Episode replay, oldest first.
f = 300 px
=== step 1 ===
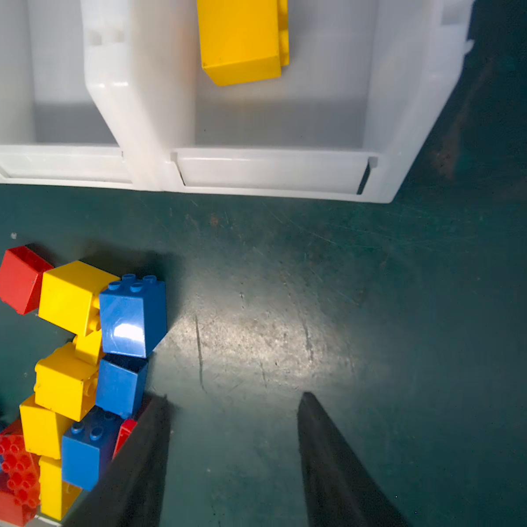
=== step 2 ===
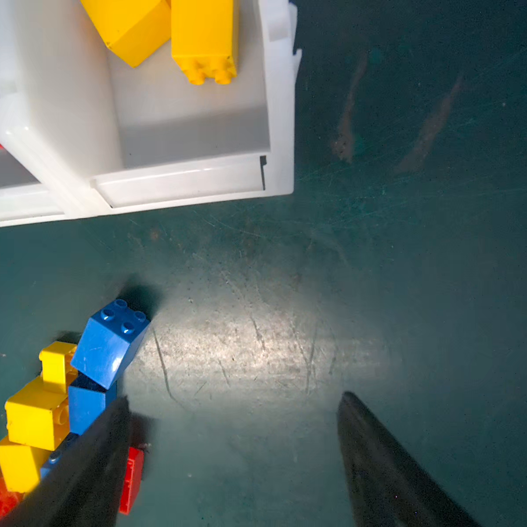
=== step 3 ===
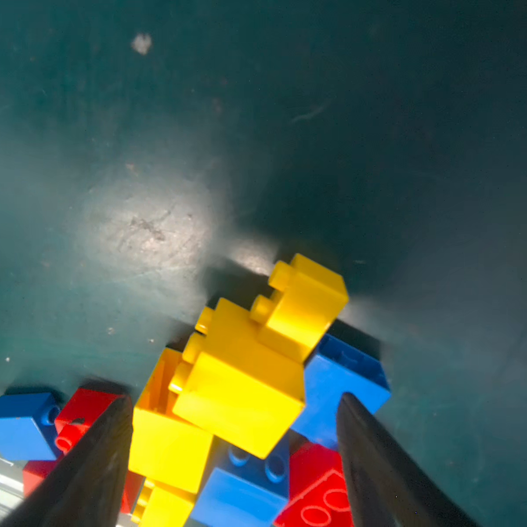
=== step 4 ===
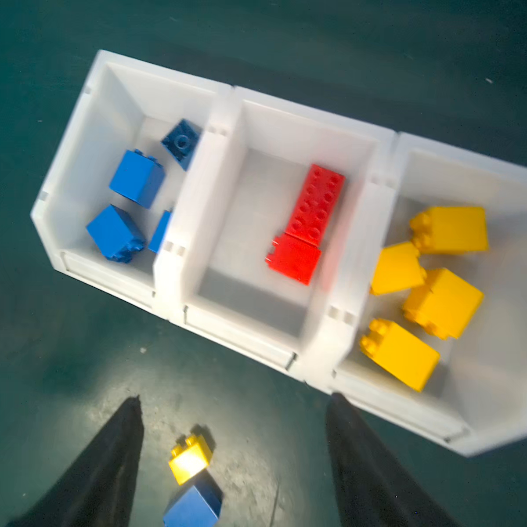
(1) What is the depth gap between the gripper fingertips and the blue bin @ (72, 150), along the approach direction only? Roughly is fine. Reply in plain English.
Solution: Estimated 0.18 m.
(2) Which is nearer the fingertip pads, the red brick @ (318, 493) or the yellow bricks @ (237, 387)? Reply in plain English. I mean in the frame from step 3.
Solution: The yellow bricks is the nearer one.
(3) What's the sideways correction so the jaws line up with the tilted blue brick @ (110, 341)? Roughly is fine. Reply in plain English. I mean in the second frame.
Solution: Just about 0.07 m to the left.
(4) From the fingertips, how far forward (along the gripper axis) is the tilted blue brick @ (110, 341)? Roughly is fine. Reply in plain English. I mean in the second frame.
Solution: The tilted blue brick @ (110, 341) is 0.09 m ahead.
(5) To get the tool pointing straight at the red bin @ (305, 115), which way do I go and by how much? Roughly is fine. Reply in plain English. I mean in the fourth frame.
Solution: 0.06 m to the right and 0.07 m up, roughly.
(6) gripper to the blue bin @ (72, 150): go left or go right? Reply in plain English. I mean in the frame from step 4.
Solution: It's left for the blue bin @ (72, 150).
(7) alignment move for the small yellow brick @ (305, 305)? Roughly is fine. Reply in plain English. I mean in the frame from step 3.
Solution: 0.03 m to the right and 0.02 m up.
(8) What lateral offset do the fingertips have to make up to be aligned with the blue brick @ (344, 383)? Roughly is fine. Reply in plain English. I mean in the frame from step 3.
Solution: Should be 0.05 m to the right.
